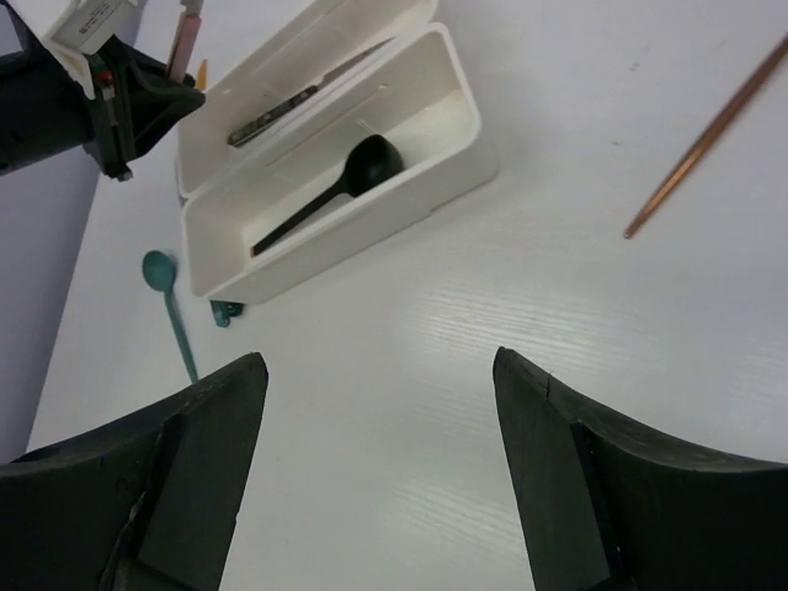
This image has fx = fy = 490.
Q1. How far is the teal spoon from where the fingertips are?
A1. 43.9 cm

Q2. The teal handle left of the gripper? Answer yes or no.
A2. yes

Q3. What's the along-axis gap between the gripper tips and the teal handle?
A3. 20.8 cm

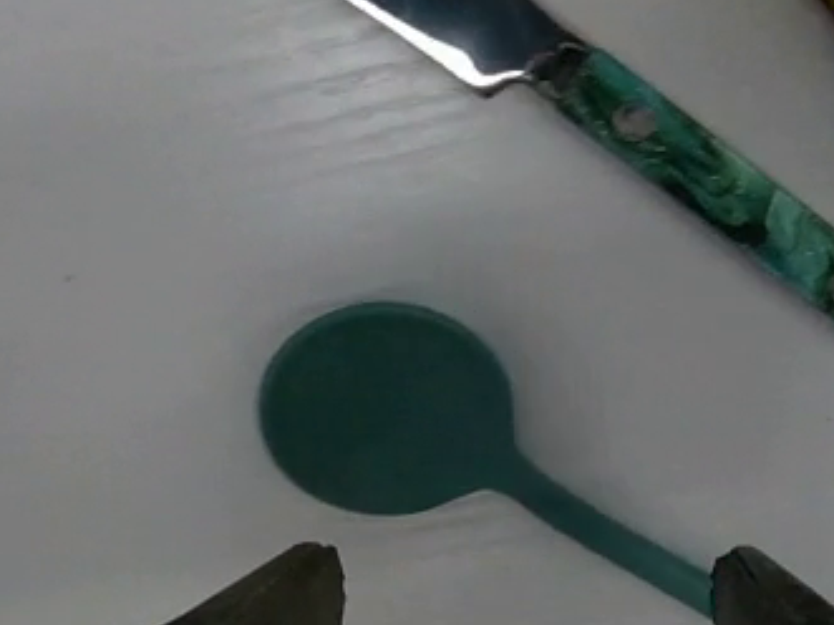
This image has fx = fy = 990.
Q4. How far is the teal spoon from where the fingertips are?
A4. 4.2 cm

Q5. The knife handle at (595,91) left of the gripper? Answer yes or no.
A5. no

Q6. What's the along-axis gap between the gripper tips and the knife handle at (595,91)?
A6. 6.2 cm

